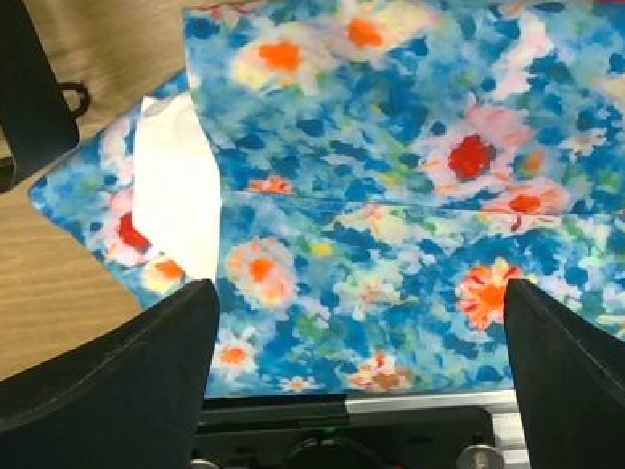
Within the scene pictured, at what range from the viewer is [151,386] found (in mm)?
110

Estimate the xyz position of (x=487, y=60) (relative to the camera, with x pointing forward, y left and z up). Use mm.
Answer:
(265, -76, 76)

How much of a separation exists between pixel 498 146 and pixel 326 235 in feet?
0.313

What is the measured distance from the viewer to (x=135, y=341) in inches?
4.25

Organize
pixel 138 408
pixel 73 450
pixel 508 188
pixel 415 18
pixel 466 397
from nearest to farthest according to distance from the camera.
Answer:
1. pixel 73 450
2. pixel 138 408
3. pixel 415 18
4. pixel 508 188
5. pixel 466 397

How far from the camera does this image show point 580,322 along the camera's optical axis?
10.7cm

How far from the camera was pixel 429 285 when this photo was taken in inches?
12.66

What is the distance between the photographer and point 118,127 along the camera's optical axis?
12.36 inches

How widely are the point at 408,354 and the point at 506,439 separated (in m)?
0.105

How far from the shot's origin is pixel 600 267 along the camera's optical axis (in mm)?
300

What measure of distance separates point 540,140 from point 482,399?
168 mm

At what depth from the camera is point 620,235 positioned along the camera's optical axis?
0.961ft

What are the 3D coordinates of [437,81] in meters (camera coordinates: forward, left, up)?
(0.273, -0.056, 0.068)

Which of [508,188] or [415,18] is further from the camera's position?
[508,188]

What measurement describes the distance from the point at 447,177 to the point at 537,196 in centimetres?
4.5

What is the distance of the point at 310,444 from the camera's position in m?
0.387

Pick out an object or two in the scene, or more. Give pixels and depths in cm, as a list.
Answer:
- floral cloth (540, 126): 27.3 cm

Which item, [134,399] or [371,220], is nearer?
[134,399]
